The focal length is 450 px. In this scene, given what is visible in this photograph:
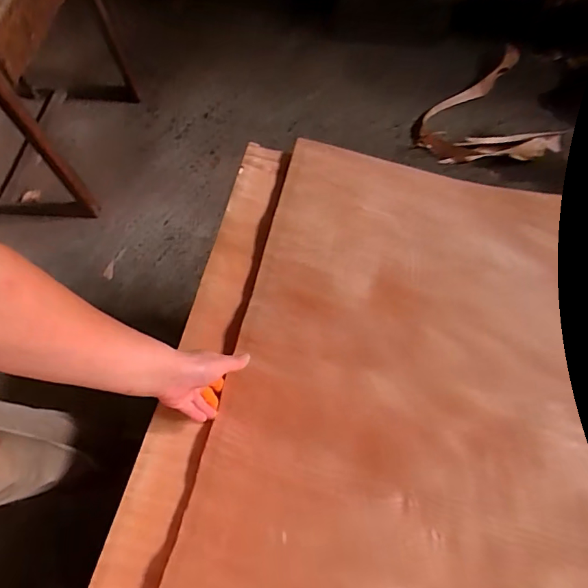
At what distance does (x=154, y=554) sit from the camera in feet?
1.705

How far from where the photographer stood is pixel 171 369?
1.444 ft

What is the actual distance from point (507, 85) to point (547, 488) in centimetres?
129.1

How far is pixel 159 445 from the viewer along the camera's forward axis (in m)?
0.566

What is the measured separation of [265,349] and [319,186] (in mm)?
279

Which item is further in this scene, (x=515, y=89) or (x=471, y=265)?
(x=515, y=89)

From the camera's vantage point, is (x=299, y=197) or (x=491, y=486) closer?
(x=491, y=486)

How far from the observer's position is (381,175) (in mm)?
731

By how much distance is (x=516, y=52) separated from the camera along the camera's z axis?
1.408m

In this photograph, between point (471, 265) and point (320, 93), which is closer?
point (471, 265)

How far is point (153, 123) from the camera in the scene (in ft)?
4.874

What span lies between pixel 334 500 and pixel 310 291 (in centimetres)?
27.5

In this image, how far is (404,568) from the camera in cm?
49.7

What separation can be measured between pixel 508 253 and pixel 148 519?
0.616 m

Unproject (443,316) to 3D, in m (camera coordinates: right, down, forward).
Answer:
(0.209, 0.031, 0.623)

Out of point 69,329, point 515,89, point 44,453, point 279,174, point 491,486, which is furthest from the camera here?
point 515,89

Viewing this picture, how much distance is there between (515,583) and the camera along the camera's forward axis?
490mm

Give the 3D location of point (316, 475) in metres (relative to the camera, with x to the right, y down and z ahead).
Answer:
(0.028, 0.223, 0.547)

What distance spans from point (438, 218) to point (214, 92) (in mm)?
1094

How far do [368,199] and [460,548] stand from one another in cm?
48.8

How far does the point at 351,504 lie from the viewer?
1.744 feet

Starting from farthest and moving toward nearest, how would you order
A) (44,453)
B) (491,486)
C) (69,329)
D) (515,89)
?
(515,89) → (44,453) → (491,486) → (69,329)

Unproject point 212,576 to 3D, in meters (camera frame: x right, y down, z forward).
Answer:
(-0.092, 0.316, 0.499)
